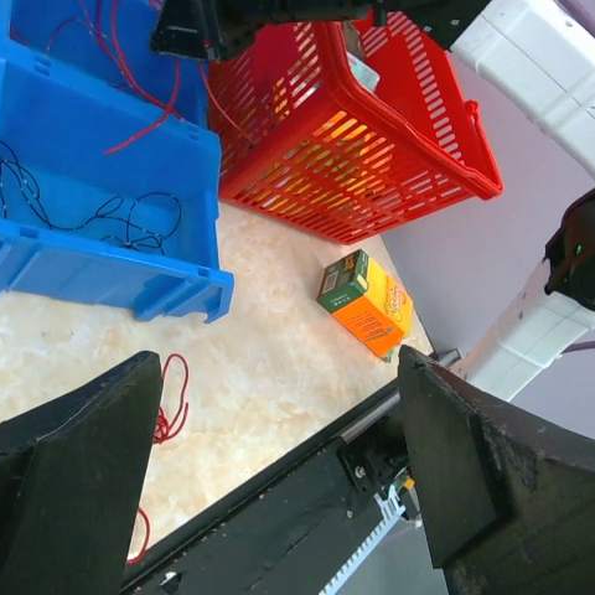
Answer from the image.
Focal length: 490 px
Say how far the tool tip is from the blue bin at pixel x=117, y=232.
around 381 mm
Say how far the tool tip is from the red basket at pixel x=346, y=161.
around 435 mm
